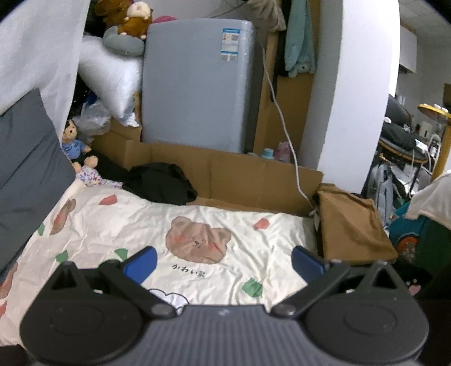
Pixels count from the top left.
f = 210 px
Is the left half of the image free of the part of the folded brown garment at column 350, row 225? Answer in JSON.
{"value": "yes"}
Counting pixel columns from the left edge, does the folded brown garment at column 350, row 225 come before the middle column? Answer in JSON.
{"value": "no"}
